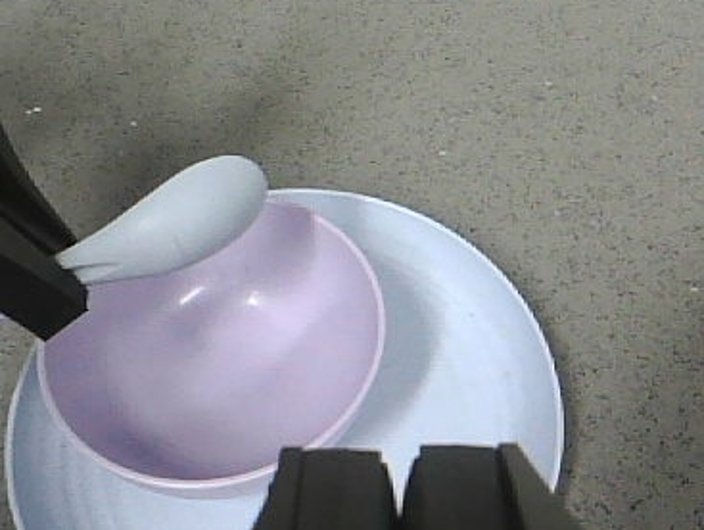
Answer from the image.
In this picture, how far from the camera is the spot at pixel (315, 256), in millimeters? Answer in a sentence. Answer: Measured from the camera, the spot at pixel (315, 256) is 407 mm away.
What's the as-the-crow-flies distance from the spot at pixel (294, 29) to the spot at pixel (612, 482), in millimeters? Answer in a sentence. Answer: Between the spot at pixel (294, 29) and the spot at pixel (612, 482), the distance is 317 mm.
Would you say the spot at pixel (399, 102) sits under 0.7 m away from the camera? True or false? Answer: True.
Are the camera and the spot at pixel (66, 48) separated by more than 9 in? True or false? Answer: True.
